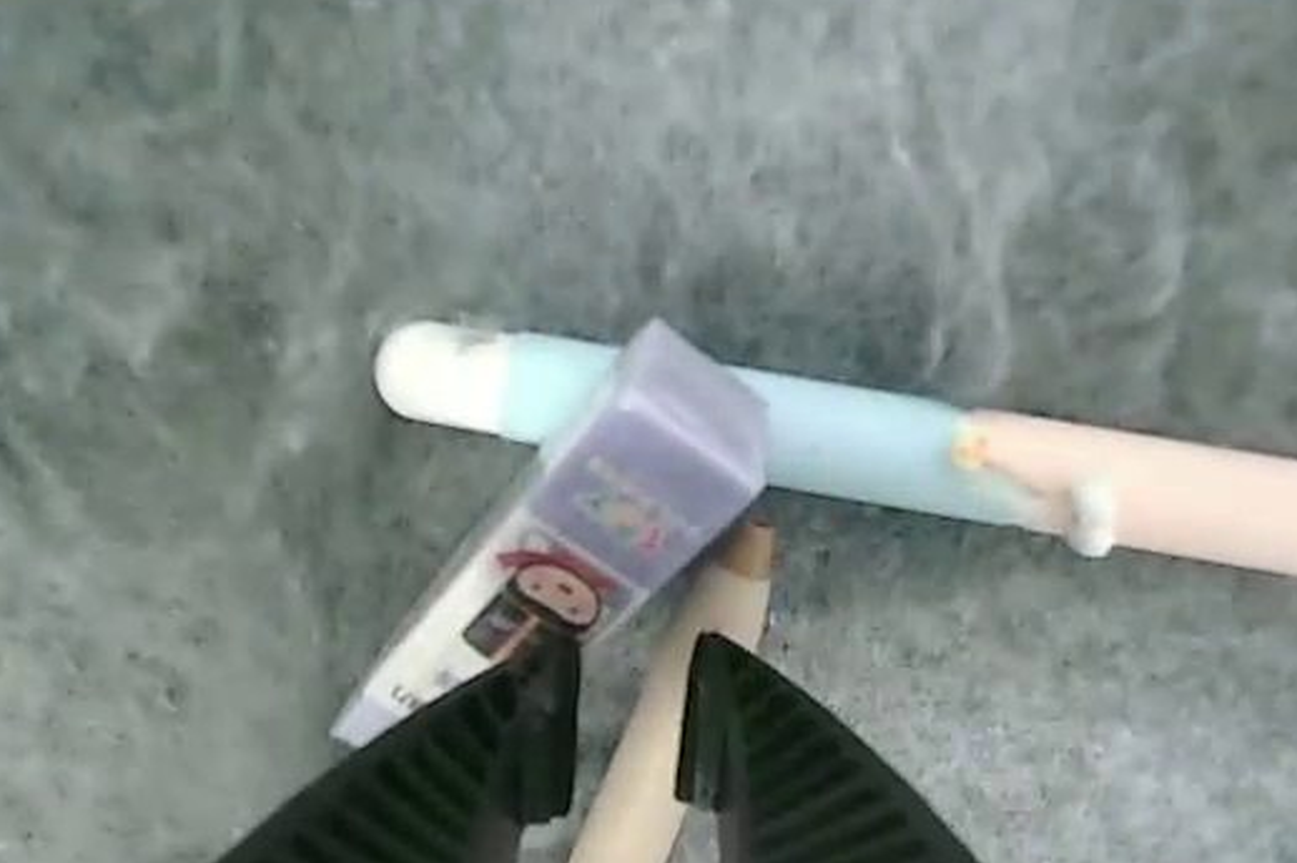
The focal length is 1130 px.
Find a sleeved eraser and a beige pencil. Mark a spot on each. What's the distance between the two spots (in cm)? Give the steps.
Sleeved eraser: pixel (583, 515), depth ≈ 12.5 cm
Beige pencil: pixel (643, 816), depth ≈ 14.4 cm
Gap in the image plane ≈ 3.9 cm
Depth gap = 14.4 - 12.5 = 1.9 cm
Distance = √(gap in the image plane² + depth gap²) = √(3.9² + 1.9²) = 4.3 cm
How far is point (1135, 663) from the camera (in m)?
0.136
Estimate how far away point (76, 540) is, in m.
0.146
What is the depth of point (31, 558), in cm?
14.7
